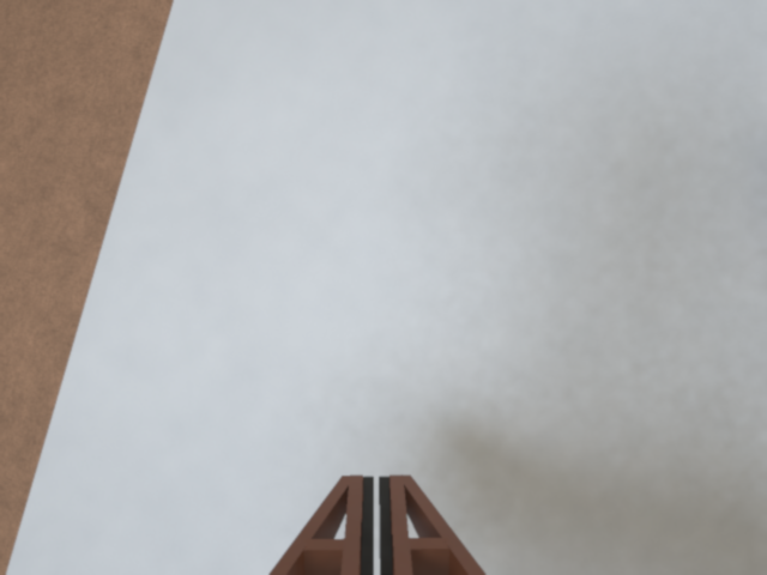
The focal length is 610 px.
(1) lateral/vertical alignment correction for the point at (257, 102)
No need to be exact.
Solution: 2 in to the left, then 3 in up
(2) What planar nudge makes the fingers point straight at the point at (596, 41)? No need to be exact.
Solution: 3 in to the right, then 4 in up
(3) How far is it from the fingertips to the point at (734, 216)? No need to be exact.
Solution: 5 in
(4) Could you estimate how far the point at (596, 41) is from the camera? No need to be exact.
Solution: 7 in
